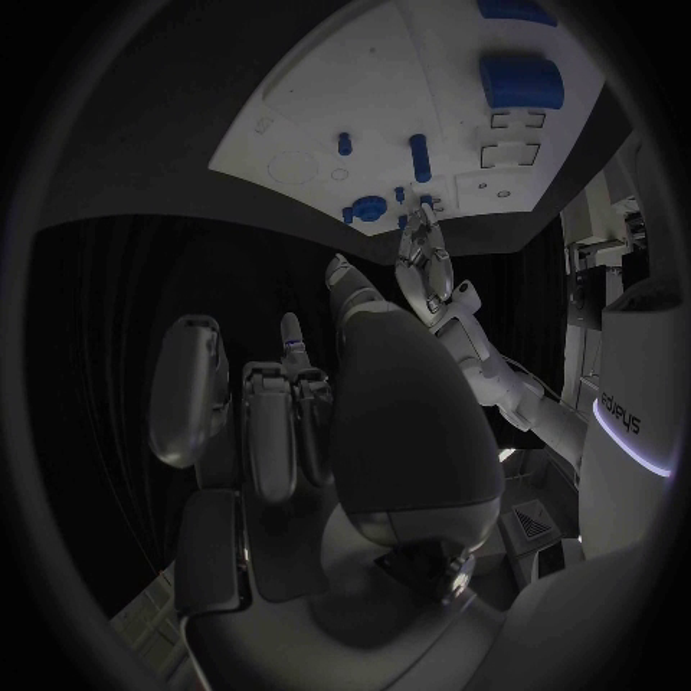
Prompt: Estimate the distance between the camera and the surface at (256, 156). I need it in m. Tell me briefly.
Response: 0.163m from the camera.

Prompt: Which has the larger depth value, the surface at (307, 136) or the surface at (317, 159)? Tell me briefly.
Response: That's the surface at (317, 159).

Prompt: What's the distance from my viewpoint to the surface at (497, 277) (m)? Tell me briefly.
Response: Its depth is about 1.066m.

